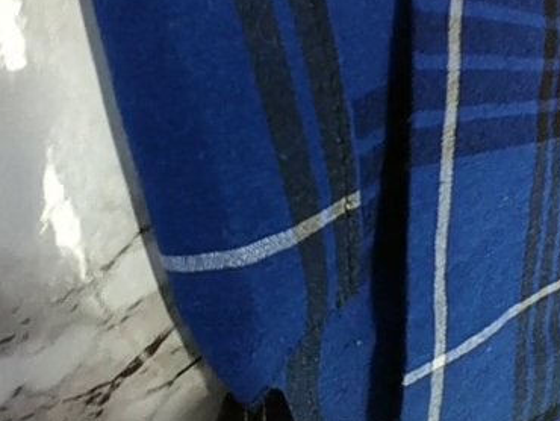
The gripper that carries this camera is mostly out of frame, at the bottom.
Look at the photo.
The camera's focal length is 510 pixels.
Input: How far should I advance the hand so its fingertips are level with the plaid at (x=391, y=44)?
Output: 4.5 cm
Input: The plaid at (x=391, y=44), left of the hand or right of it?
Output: right
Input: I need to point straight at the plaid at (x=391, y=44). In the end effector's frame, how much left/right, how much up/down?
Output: right by 3.0 cm, then up by 6.2 cm
